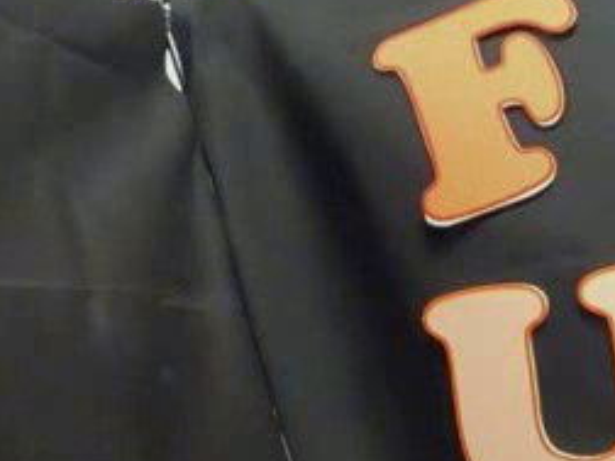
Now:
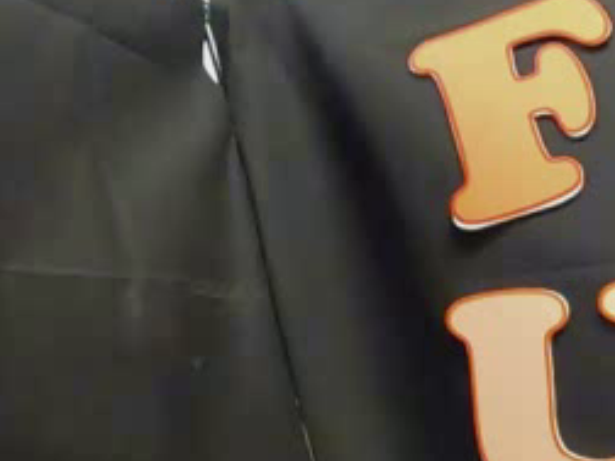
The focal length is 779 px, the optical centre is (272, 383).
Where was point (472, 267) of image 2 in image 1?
[447, 264]
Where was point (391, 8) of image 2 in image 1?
[354, 7]
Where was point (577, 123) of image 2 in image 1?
[546, 112]
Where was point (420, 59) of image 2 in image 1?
[385, 56]
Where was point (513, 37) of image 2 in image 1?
[478, 29]
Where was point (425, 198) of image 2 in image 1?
[396, 197]
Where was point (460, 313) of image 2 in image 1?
[436, 312]
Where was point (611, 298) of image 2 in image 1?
[591, 289]
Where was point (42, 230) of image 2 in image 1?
[1, 241]
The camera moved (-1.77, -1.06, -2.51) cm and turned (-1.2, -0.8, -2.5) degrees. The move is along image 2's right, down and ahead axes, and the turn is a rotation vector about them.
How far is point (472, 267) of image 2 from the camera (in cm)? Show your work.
In image 1: (447, 264)
Lens distortion: too large to triangulate
Depth ≈ 104.0 cm
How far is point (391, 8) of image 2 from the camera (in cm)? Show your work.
In image 1: (354, 7)
Lens distortion: too large to triangulate
Depth ≈ 109.4 cm
